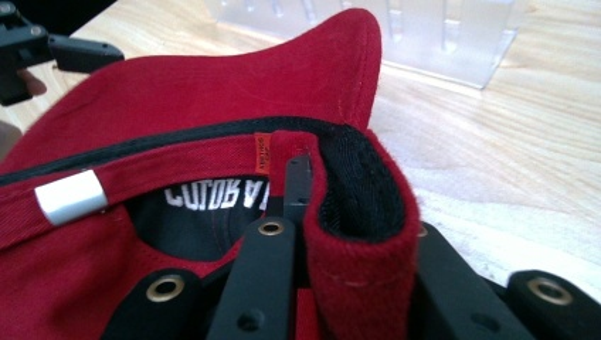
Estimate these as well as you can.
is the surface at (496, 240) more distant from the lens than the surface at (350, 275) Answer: Yep
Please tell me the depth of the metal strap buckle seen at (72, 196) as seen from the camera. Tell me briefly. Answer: Estimated at 15.4 centimeters.
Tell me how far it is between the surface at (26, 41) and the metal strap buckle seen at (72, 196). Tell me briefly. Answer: 8.4 centimeters or so.
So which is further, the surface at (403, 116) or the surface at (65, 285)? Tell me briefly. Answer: The farther one is the surface at (403, 116).
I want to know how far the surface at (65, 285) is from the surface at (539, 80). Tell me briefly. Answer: Around 31.4 centimeters.
